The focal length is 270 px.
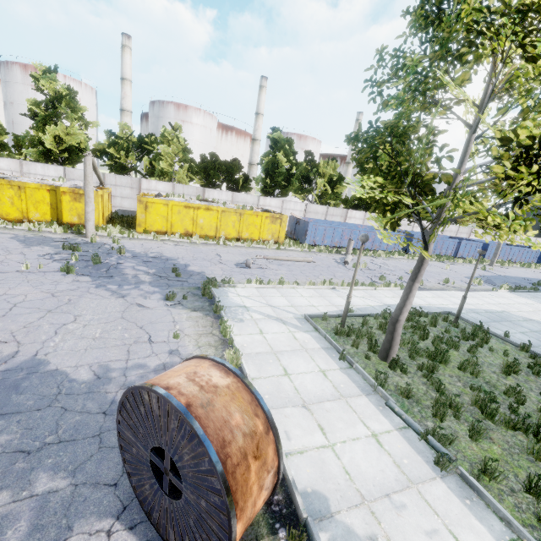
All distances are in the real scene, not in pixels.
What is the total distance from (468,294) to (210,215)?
18.6 metres

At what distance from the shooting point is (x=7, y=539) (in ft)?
10.3

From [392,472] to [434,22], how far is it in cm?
1007

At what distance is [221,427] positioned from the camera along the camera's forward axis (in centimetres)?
277

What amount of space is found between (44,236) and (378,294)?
61.7 feet

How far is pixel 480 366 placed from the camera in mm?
7863

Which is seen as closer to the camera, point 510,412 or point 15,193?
point 510,412

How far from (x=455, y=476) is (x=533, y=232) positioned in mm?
4730

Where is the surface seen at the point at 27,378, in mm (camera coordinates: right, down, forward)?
(-4885, 2167, 5438)

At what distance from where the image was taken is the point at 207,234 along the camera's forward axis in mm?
21422

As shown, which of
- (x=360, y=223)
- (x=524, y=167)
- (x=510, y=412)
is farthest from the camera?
(x=360, y=223)

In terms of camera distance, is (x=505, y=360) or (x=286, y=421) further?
(x=505, y=360)

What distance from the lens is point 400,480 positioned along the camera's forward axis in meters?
4.55

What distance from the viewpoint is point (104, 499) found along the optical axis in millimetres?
3662

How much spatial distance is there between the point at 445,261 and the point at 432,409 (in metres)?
27.8

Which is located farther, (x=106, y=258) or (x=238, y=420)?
(x=106, y=258)

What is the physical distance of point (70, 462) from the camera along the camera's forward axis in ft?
13.3

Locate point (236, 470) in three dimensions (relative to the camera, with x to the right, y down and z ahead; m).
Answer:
(-0.34, 1.97, 2.66)

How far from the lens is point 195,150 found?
173 ft

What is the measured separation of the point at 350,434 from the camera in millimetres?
5324

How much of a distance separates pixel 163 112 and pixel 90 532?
59029 millimetres

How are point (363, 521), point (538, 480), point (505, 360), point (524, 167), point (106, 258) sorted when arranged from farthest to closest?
point (106, 258), point (505, 360), point (524, 167), point (538, 480), point (363, 521)

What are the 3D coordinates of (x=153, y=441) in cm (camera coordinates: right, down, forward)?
(-136, 199, 314)
